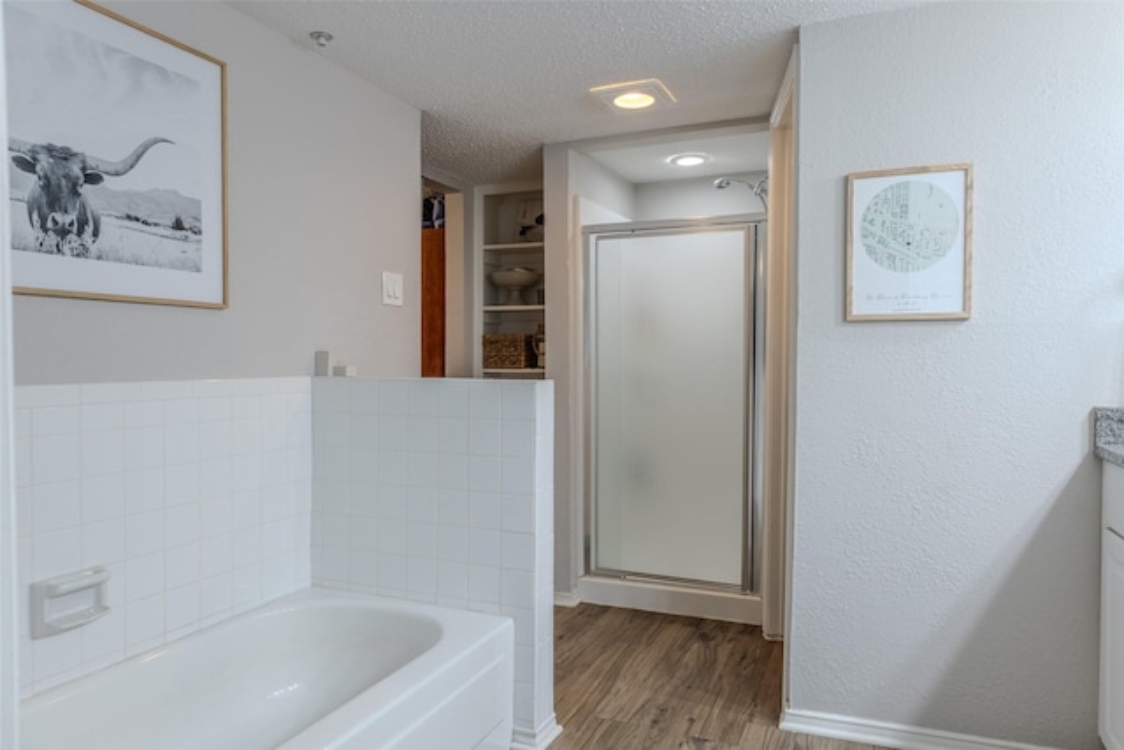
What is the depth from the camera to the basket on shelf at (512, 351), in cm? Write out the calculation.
Edges: (482, 351), (534, 351)
Real span across the view ≈ 28.9 cm
Span in the image = 534 − 482 = 52 px
Focal length ≈ 740 px
Distance = focal length × real span ÷ span in the image = 740 × 28.9 ÷ 52 = 411.3 cm
